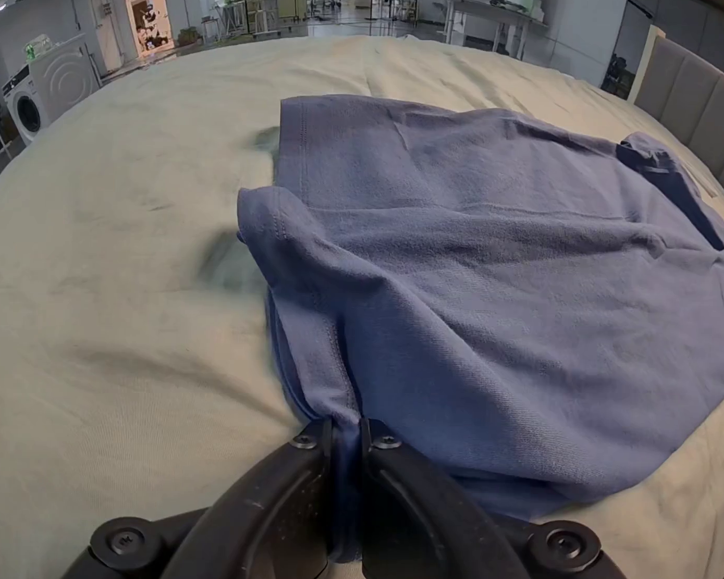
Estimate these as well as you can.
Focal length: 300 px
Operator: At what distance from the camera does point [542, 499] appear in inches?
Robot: 3.3
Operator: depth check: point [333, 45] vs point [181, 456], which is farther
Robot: point [333, 45]
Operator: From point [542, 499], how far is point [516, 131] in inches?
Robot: 10.6
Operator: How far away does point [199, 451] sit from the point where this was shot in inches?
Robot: 3.4
